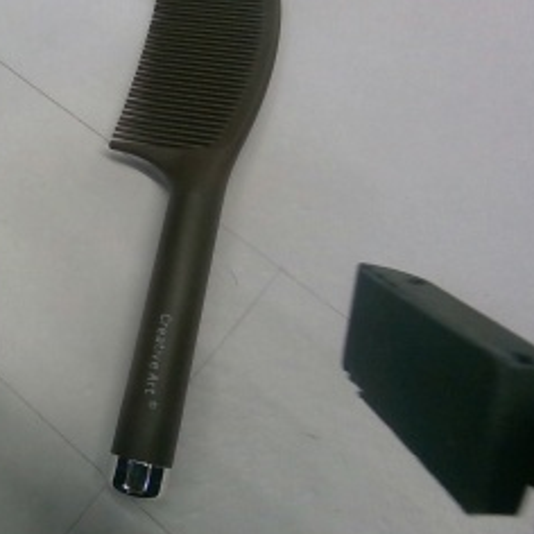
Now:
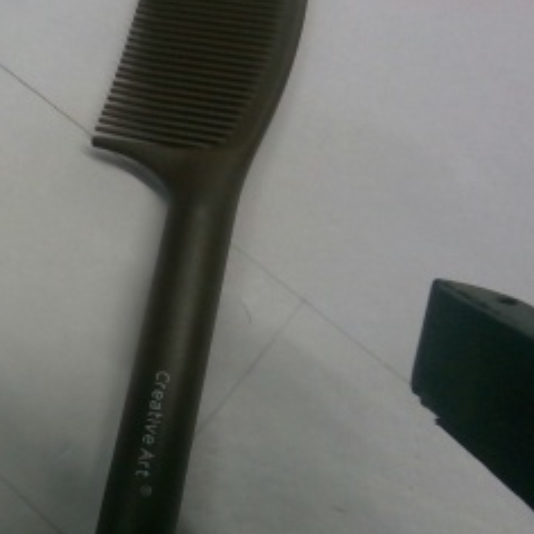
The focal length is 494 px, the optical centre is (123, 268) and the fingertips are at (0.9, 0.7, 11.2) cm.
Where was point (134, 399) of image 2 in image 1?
[143, 336]
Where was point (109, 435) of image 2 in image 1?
[123, 374]
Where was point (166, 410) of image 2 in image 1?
[168, 344]
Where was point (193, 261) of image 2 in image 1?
[189, 232]
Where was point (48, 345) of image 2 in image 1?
[75, 305]
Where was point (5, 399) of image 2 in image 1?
[41, 349]
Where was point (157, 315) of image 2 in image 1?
[161, 273]
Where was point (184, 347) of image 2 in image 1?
[183, 297]
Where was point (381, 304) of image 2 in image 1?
[343, 272]
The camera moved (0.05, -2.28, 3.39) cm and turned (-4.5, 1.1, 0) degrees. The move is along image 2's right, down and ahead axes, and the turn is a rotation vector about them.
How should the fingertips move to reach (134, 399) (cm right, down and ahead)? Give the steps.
Match in image 1: (143, 336)
Lens distortion: small
Corrected for the turn = (143, 336) rotated by (4.5, -1.1, 0) degrees = (133, 297)
Parallax in y = 297 − 399 = -102 px
Pixels from centre = 297 − 268 = 29 px
Depth = (focal length × move down − pixels from centre × move ahead) / parallax = (494 × (-2.28) − 29 × 3.39) / (-102) = (-1126.32 − 98.31) / (-102) = -1224.63 / (-102) = 12.0 cm
Right of the camera = (x − centre x) × depth / focal length = (134 − 123) × 12.0 / 494 = 0.3 cm
Down from the camera = (y − centre y) × depth / focal length = (399 − 268) × 12.0 / 494 = 3.2 cm
Offset = (right, down, depth) − fingertips = (0.3, 3.2, 12.0) − (0.9, 0.7, 11.2) = (-0.6, 2.5, 0.8) cm
Between the fingers? no
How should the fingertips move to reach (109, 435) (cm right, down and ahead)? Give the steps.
Match in image 1: (123, 374)
Lens distortion: small
Corrected for the turn = (123, 374) rotated by (4.5, -1.1, 0) degrees = (114, 334)
Parallax in y = 334 − 435 = -101 px
Pixels from centre = 334 − 268 = 66 px
Depth = (focal length × move down − pixels from centre × move ahead) / parallax = (494 × (-2.28) − 66 × 3.39) / (-101) = (-1126.32 − 223.74) / (-101) = -1350.06 / (-101) = 13.4 cm
Right of the camera = (x − centre x) × depth / focal length = (109 − 123) × 13.4 / 494 = -0.4 cm
Down from the camera = (y − centre y) × depth / focal length = (435 − 268) × 13.4 / 494 = 4.5 cm
Offset = (right, down, depth) − fingertips = (-0.4, 4.5, 13.4) − (0.9, 0.7, 11.2) = (-1.3, 3.8, 2.2) cm
Between the fingers? no
